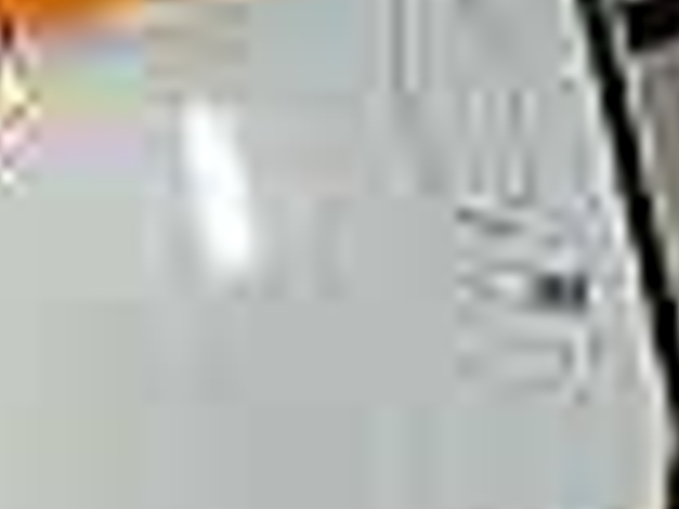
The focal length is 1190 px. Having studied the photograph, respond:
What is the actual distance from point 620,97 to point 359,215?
0.36 meters

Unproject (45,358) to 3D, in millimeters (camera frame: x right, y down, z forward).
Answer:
(-71, 25, 281)

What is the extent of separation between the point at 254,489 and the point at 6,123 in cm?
12.9

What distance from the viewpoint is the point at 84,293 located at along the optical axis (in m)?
0.30

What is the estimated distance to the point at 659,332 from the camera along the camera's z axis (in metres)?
0.70

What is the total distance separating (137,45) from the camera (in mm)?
340

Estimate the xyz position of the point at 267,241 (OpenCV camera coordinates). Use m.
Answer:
(-0.023, -0.004, 0.377)

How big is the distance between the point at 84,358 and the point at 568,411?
0.32m

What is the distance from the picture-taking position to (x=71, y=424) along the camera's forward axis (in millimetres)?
284

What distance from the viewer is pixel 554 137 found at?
0.64 metres

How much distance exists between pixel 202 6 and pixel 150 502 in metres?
0.16

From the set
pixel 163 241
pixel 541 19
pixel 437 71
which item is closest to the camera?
pixel 163 241

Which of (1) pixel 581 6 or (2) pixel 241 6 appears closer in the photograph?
(2) pixel 241 6

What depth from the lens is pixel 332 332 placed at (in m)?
0.40

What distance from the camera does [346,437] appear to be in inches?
15.46

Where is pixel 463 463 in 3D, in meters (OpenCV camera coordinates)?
(0.045, 0.079, 0.462)

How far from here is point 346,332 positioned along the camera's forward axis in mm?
407

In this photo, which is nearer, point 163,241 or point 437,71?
point 163,241

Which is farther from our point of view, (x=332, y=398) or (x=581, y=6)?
(x=581, y=6)

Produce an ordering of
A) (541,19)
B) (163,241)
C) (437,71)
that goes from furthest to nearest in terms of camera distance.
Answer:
(541,19) > (437,71) > (163,241)

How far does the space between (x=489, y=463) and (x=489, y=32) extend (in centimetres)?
21.8

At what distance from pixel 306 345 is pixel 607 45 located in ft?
1.41

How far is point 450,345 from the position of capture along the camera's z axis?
18.73 inches
